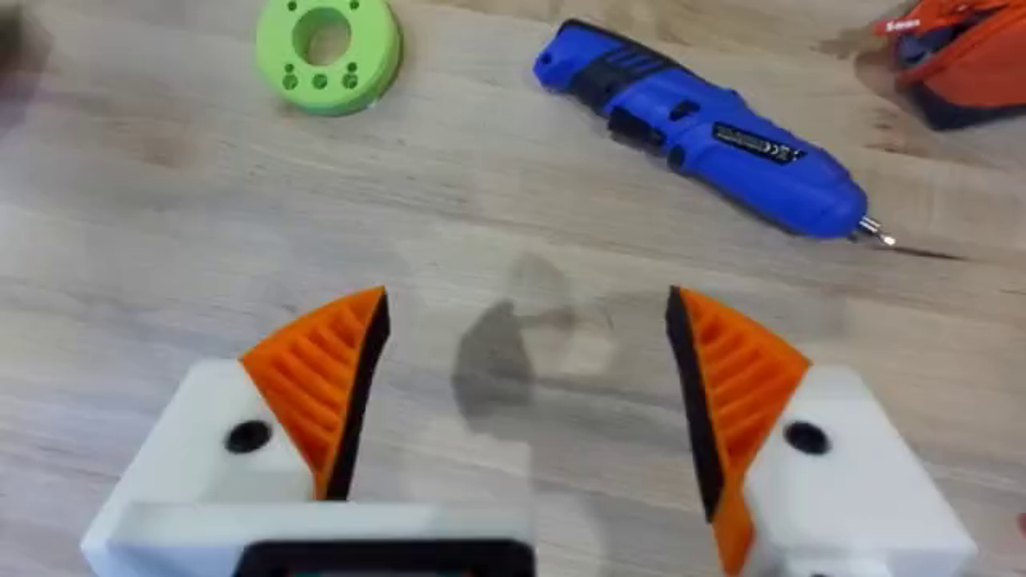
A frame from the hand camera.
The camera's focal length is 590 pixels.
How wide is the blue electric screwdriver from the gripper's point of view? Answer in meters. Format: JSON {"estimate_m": 0.048}
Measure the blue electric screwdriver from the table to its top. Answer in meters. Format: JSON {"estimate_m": 0.051}
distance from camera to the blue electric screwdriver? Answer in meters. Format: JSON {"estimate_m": 0.320}
